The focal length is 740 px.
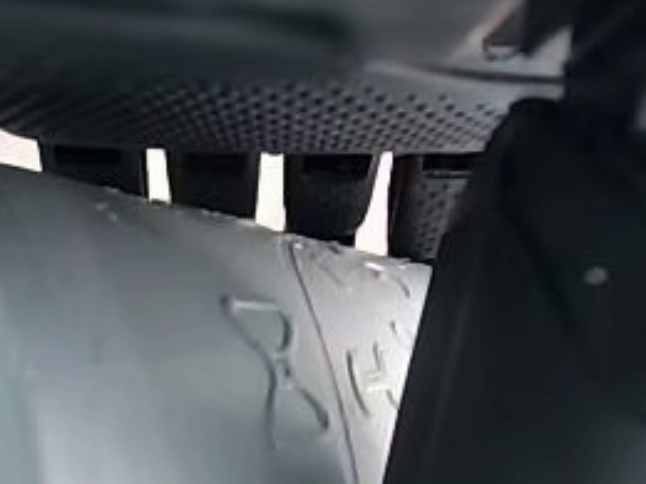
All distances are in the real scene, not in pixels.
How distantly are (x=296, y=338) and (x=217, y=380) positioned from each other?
0.046ft

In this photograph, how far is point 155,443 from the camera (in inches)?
2.47

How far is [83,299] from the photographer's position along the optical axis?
2.53 inches

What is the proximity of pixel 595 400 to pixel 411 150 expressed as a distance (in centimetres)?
4.4

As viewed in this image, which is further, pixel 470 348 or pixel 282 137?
pixel 282 137

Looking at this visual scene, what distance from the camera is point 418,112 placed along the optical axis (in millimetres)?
81

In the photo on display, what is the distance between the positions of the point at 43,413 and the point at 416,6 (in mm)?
41

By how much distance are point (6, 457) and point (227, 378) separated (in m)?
0.023

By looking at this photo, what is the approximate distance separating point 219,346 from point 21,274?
20 mm

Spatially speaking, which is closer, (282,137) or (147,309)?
(147,309)

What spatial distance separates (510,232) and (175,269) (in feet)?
0.109

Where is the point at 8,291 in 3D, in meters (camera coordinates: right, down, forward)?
(-0.026, 0.004, 0.060)

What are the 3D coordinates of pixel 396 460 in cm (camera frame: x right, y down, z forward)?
(0.7, 2.1, 7.1)

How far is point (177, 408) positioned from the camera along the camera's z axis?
66 millimetres

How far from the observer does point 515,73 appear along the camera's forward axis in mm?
65

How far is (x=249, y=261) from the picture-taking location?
84 millimetres

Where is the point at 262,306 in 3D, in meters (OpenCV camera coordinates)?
(-0.007, 0.007, 0.080)

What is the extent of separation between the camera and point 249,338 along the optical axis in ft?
0.250

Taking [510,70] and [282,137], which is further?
[282,137]

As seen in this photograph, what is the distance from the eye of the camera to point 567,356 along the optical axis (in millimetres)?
55

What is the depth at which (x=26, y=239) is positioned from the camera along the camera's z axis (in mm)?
65
